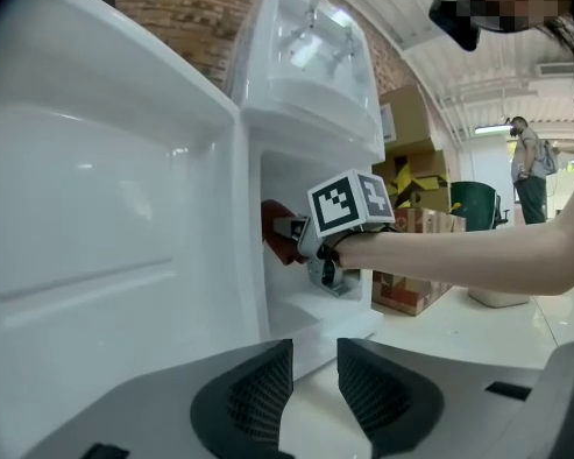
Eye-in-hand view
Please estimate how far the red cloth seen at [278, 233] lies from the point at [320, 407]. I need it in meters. 0.285
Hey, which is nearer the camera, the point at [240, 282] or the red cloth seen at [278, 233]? point at [240, 282]
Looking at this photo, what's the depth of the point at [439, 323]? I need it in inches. 12.9
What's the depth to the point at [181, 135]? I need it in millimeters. 158
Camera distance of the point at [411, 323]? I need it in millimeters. 352
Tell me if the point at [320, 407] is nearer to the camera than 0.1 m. No.
